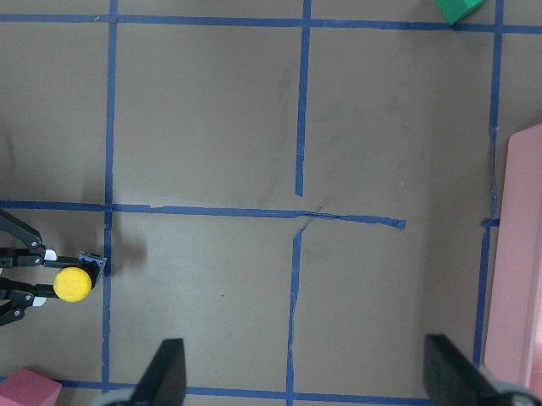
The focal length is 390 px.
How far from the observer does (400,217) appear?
1.614ft

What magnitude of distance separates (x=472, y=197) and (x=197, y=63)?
1.246 ft

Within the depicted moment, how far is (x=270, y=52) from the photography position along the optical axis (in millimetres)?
485

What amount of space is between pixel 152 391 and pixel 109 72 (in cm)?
47.2

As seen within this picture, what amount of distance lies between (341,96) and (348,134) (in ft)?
0.153

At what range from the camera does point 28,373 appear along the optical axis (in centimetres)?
51.1

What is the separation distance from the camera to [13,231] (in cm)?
39.3

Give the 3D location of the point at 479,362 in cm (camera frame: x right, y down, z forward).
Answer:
(26.5, 20.2, 49.9)

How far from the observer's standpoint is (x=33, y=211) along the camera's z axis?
506 millimetres

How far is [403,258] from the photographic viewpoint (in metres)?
0.495

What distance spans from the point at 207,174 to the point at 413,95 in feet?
0.900

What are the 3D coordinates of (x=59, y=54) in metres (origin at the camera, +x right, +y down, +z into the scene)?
(-0.268, -0.189, 0.494)

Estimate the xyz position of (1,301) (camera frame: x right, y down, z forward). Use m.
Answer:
(-0.344, 0.124, 0.496)

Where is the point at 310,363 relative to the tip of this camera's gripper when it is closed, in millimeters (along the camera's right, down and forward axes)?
(37, 147, 345)

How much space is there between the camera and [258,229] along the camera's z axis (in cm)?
49.9

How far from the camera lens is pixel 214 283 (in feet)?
1.654

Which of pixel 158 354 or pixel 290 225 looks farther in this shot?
pixel 290 225

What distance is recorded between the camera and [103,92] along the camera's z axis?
1.624 feet

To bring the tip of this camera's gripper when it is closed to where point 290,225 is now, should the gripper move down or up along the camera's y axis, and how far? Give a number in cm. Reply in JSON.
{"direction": "up", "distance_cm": 3.1}

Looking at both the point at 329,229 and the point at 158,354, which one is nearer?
the point at 158,354

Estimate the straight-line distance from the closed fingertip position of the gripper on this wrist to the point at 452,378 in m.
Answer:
0.059

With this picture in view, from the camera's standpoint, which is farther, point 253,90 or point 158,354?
point 253,90

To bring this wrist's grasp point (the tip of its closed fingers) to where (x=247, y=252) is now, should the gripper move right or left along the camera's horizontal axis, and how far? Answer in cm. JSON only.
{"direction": "left", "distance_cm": 4.3}

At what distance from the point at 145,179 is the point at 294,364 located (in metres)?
0.304

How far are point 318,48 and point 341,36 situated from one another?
3.2 centimetres
